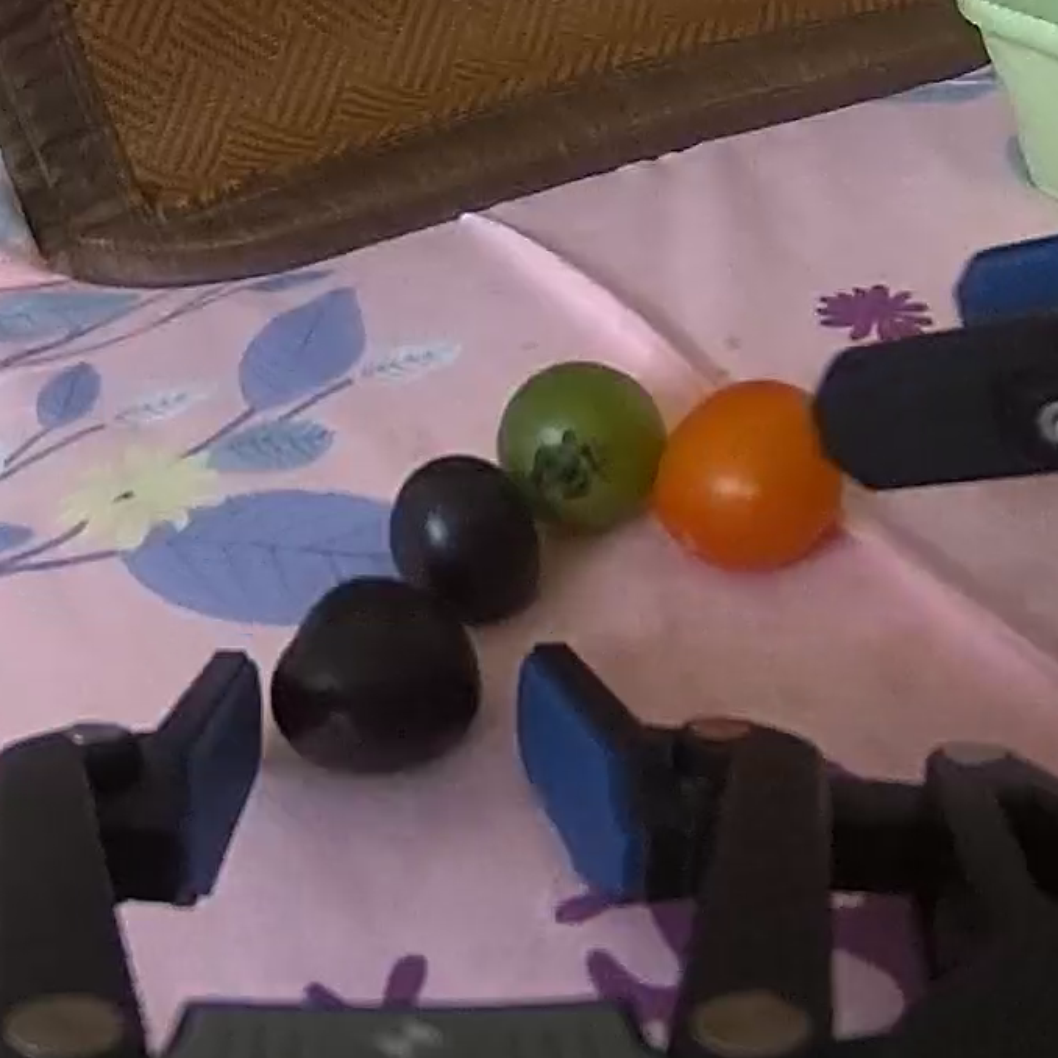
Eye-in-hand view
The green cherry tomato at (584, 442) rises 2.5 centimetres from the tabletop.
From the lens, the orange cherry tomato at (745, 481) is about 17.1 centimetres away.
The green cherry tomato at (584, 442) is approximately 2.6 centimetres in width.
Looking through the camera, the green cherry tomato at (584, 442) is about 18.3 centimetres away.
